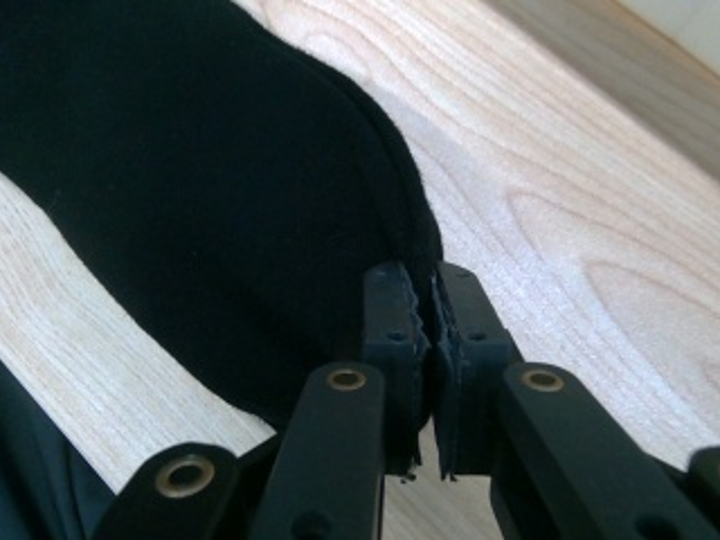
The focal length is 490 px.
quick q: the spot at pixel [680, 401] farther from cam than the spot at pixel [28, 318]? no
Looking at this photo, what's the depth of the sock at [178, 169]? [m] Digits only. 0.133
hey which is further back, the spot at pixel [298, 302] or the spot at pixel [388, 104] spot at pixel [388, 104]
What's the range from the camera to the spot at pixel [151, 46]? [m] Digits only. 0.139
Find the distance between the spot at pixel [174, 388] and the camera. [m] Digits only. 0.135
Tell me how far into the scene the spot at pixel [304, 347] sits, measured from the camera. [m] Digits only. 0.114
how far is the sock at [178, 169] from the spot at pixel [151, 46] in real life
[m] Digits only. 0.038
